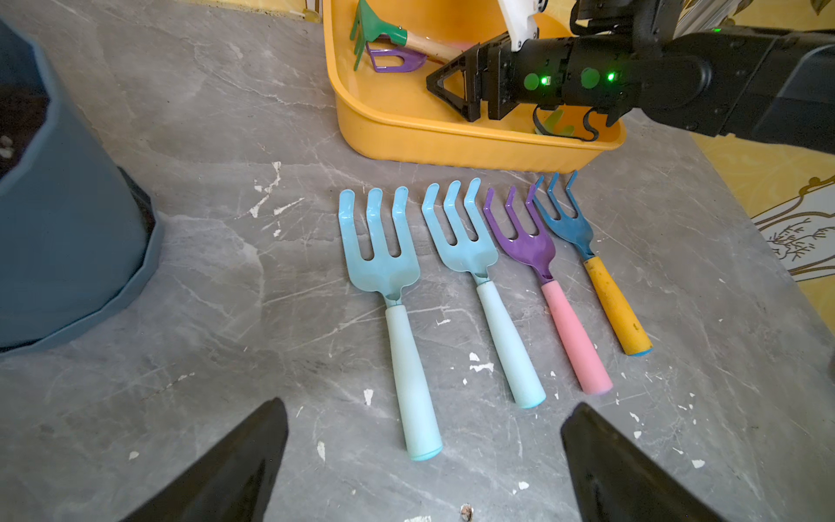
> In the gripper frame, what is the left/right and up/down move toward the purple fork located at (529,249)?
Right by 120 millimeters and down by 53 millimeters.
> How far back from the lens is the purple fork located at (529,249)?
320 millimeters.
